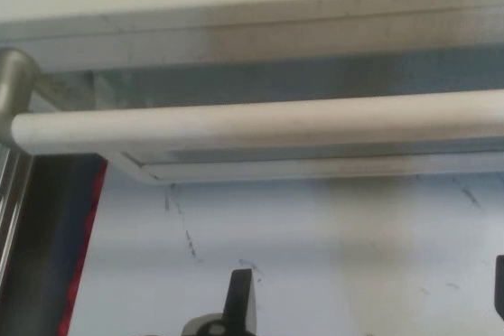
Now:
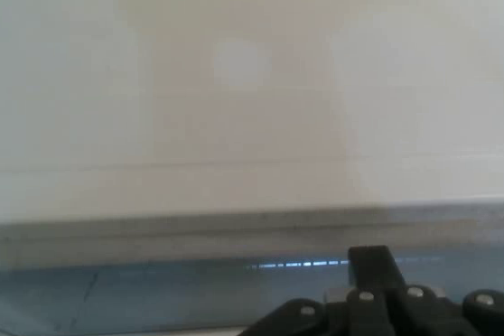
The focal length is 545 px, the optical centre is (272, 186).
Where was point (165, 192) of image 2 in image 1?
out of view
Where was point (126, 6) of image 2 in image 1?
out of view
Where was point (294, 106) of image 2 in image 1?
out of view
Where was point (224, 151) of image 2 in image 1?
out of view
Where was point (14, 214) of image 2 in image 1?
[122, 6]
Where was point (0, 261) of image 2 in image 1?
[116, 56]
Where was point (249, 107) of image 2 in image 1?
out of view
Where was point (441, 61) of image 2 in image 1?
out of view
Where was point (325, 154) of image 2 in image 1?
out of view
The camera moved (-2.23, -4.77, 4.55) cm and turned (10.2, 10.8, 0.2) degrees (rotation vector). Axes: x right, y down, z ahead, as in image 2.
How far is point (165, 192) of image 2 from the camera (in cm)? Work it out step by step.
Match in image 1: out of view, so can't triangulate
Depth: about 20.4 cm
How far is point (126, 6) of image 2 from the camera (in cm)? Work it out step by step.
Match in image 1: out of view, so can't triangulate
Depth: about 24.3 cm
